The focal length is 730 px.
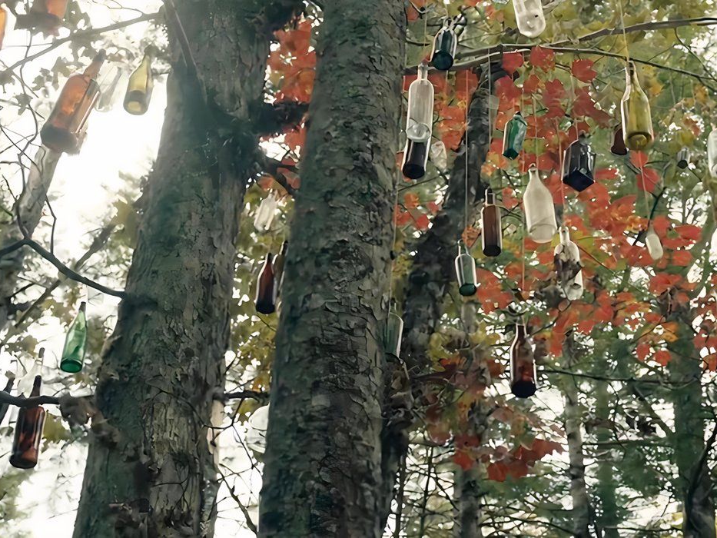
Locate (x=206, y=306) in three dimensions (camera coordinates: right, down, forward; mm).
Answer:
(-517, 126, 2465)

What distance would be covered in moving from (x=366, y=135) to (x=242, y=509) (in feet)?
5.34

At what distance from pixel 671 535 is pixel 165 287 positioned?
27.0 feet

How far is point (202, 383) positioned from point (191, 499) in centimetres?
37

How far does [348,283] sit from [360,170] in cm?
39

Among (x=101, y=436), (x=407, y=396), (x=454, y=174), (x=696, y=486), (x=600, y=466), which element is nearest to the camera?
(x=101, y=436)

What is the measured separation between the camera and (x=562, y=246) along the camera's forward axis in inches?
180

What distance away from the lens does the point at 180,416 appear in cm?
225

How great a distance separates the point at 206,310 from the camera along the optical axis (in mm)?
2461

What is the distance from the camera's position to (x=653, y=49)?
6692 mm

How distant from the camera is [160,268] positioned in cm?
246

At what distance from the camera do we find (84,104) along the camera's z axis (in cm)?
316

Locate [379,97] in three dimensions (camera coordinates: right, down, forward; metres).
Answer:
(0.06, -0.54, 2.33)

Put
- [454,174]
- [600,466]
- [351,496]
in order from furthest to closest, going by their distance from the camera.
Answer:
[600,466] > [454,174] > [351,496]

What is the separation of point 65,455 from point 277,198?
24.1 feet

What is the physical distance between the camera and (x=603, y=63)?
6.12 m

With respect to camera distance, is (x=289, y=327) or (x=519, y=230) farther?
(x=519, y=230)

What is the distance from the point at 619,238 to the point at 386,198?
5.31 m

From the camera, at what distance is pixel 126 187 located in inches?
383

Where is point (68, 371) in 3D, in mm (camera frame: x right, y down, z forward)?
(-1371, 485, 3390)

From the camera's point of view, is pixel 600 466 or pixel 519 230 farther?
pixel 600 466

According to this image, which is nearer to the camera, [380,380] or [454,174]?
[380,380]

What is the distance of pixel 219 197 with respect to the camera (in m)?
2.69
